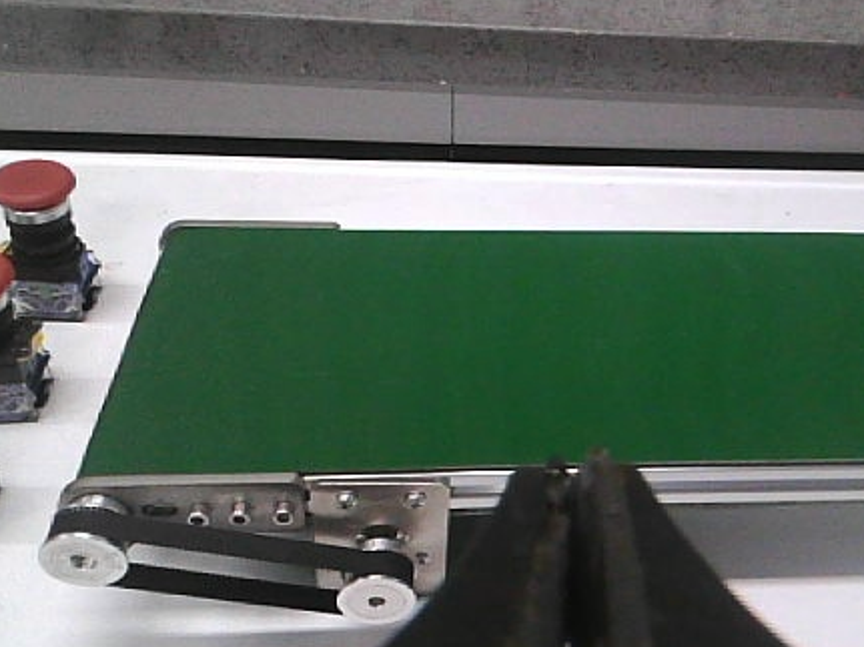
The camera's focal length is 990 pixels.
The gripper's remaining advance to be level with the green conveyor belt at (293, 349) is 0.275 metres.
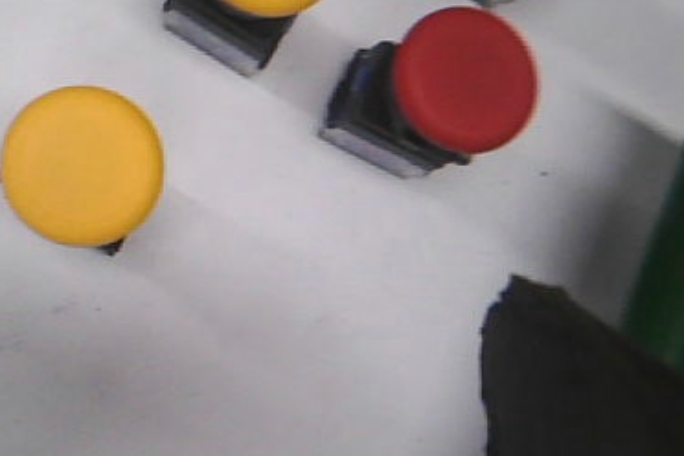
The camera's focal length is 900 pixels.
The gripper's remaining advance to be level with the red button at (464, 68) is 0.126 metres.
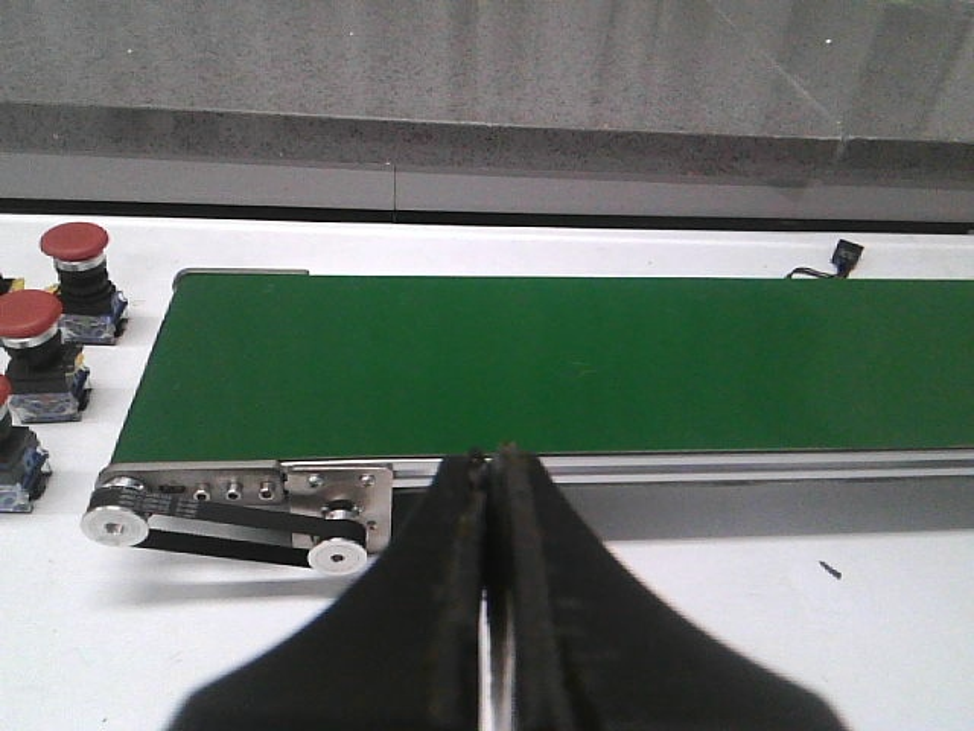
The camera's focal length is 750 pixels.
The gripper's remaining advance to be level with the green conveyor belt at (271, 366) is 0.275 metres.
